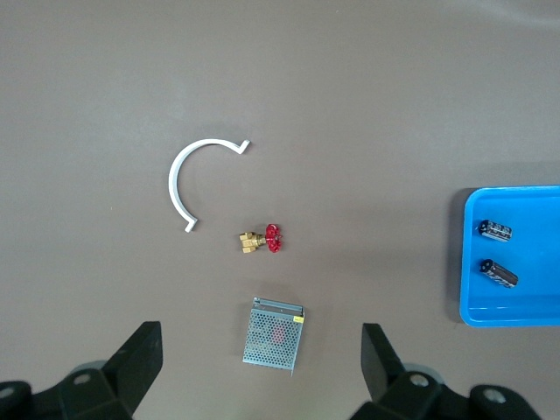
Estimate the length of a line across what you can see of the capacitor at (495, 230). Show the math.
Actual size ≈ 5.6 cm
Edges: (480, 225), (511, 236)
Apparent size = sqrt((511 - 480)^2 + (236 - 225)^2) = 33 px
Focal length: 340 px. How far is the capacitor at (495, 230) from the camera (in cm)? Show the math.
Depth = focal length * actual size / apparent size = 340 * 5.6 / 33 = 57.7 cm
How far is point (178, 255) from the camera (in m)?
0.652
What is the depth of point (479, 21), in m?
0.587
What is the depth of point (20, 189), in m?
0.635
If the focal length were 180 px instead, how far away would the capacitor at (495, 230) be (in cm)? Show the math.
Depth = focal length * actual size / apparent size = 180 * 5.6 / 33 = 30.5 cm
